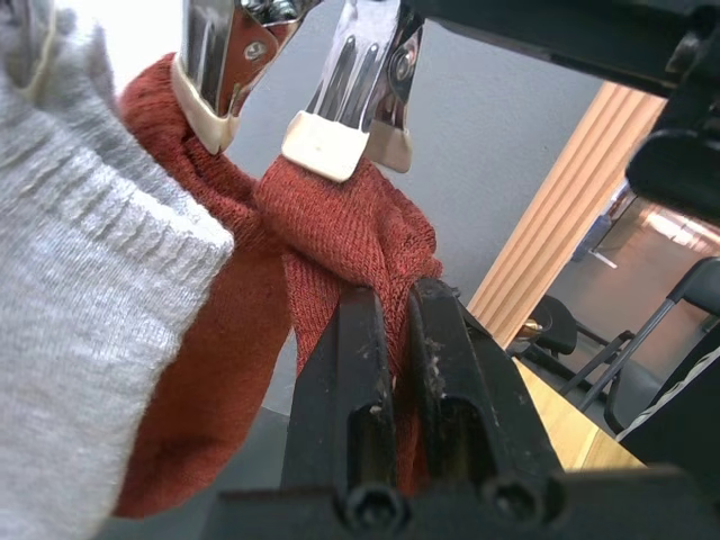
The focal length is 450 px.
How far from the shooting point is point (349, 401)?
64 mm

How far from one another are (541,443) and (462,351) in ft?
0.06

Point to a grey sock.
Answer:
[79, 339]

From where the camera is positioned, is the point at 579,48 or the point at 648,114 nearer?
the point at 579,48

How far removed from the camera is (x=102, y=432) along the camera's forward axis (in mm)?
96

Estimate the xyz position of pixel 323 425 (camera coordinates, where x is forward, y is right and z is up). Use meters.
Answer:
(0.063, -0.005, -0.022)

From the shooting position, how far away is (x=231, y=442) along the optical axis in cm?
17.4

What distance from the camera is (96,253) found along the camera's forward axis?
3.18 inches

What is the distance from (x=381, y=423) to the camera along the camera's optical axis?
0.06 metres

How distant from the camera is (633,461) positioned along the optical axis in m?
0.41

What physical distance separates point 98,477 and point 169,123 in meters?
0.09

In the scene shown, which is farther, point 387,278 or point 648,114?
point 648,114

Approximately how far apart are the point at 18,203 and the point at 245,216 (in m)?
0.05

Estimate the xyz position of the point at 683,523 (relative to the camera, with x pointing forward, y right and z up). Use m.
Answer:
(0.043, 0.031, -0.025)

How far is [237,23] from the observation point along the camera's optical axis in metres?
0.10

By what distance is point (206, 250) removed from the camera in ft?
0.30

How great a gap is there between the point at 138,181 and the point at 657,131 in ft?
0.29
